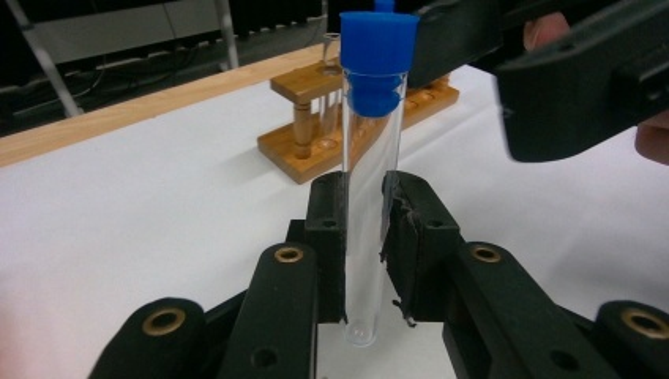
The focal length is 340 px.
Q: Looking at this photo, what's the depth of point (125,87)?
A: around 171.7 cm
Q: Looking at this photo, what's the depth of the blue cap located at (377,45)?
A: around 6.0 cm
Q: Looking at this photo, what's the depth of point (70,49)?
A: around 135.9 cm
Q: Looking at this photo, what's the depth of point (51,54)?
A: around 133.0 cm
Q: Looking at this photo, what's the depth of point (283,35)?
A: around 232.3 cm
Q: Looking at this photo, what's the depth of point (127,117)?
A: around 40.9 cm
